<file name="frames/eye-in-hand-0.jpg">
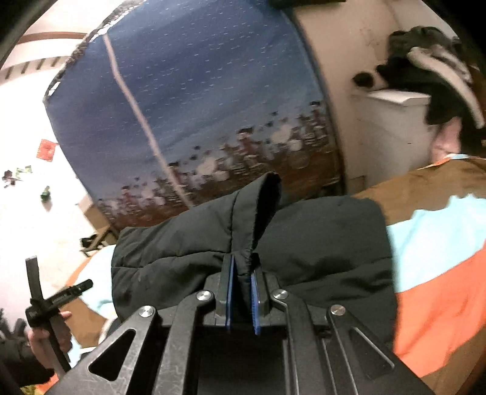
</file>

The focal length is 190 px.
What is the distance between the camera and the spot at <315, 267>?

22.1 centimetres

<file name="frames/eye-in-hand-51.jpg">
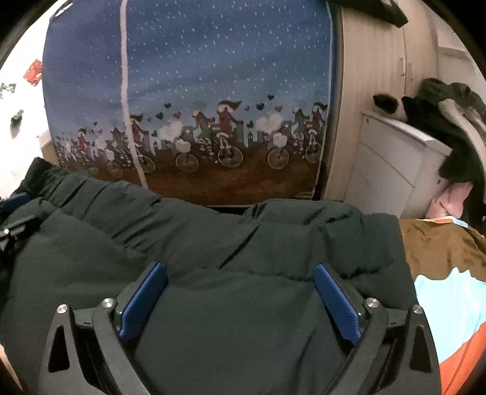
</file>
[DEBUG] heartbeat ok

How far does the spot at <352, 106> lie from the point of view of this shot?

59.6 centimetres

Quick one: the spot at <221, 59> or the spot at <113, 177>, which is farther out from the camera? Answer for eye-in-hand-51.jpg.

the spot at <113, 177>

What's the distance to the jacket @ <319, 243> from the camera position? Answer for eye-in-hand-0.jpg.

24.0 centimetres

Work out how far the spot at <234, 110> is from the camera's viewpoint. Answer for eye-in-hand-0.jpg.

70.1 centimetres

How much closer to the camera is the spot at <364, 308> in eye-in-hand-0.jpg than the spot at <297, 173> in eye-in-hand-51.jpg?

62.1 centimetres

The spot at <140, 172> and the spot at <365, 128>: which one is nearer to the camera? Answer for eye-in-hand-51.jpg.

the spot at <365, 128>

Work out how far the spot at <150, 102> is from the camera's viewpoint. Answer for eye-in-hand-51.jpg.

55.0 centimetres

